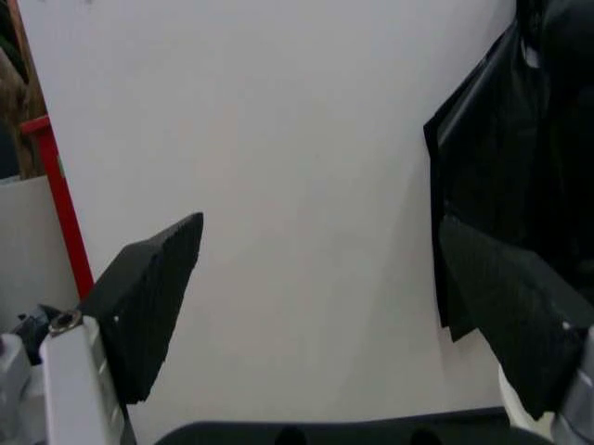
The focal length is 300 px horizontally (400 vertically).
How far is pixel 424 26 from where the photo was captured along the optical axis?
447mm

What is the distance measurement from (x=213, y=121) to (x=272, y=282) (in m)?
0.231

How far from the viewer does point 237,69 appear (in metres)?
0.474

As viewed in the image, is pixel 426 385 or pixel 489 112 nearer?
pixel 489 112

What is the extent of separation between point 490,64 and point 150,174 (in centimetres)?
55.1

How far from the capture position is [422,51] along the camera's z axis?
45.4cm

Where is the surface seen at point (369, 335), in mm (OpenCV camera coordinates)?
(137, 149, 551)

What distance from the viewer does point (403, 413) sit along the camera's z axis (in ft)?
1.898

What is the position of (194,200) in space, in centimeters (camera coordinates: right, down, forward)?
(-17.6, -3.5, 52.0)

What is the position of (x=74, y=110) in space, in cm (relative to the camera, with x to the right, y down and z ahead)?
(-37.6, -15.0, 50.0)

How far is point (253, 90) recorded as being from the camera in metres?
0.479

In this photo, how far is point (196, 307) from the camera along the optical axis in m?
0.560

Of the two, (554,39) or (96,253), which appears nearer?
(554,39)

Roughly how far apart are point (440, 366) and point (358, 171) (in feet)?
1.043

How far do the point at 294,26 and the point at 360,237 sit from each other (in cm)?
27.7

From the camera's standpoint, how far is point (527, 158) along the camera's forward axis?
0.439 metres

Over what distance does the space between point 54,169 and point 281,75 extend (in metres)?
0.528

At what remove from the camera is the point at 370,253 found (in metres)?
0.521

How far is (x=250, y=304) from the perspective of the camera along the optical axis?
0.553 meters

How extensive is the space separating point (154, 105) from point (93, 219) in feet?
0.653
